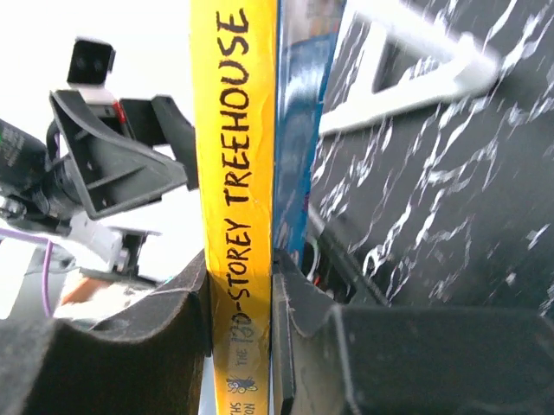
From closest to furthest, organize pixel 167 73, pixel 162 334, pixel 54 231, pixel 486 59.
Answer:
pixel 162 334 < pixel 486 59 < pixel 54 231 < pixel 167 73

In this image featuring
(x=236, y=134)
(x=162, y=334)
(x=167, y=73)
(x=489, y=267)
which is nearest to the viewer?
(x=162, y=334)

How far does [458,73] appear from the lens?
0.326 m

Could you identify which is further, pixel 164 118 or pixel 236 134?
pixel 164 118

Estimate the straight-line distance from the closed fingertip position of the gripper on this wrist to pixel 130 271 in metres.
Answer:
0.516

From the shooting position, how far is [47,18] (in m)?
0.570

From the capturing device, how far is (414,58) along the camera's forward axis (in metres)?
0.463

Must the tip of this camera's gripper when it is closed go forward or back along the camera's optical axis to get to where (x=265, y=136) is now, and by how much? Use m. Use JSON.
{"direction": "back", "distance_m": 0.054}

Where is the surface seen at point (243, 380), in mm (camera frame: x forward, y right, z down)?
(137, -12, 64)

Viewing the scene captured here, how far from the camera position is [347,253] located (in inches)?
18.44

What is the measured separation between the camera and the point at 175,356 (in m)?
0.070

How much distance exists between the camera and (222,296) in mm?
119

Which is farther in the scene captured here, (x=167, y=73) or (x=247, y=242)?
(x=167, y=73)

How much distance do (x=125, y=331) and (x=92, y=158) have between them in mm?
253

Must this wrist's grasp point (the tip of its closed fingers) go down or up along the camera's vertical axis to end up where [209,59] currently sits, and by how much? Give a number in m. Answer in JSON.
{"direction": "up", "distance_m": 0.053}

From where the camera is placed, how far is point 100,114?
1.055 ft

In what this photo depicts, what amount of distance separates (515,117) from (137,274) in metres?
0.552

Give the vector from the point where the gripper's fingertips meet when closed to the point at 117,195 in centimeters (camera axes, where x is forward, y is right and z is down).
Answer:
(13.3, -10.9, -2.8)

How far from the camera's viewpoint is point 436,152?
38.2cm

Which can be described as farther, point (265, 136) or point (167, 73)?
point (167, 73)

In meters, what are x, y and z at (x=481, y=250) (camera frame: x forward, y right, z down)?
(0.305, 0.164, 0.034)

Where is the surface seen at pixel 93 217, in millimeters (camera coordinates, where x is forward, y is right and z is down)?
(277, -139, 8)

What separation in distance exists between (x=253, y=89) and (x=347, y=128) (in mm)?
470

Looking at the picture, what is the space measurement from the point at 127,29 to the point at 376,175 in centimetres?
46.8

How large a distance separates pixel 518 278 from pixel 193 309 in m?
0.266

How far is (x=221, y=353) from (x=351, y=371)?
0.341ft

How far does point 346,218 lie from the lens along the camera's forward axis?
49.2cm
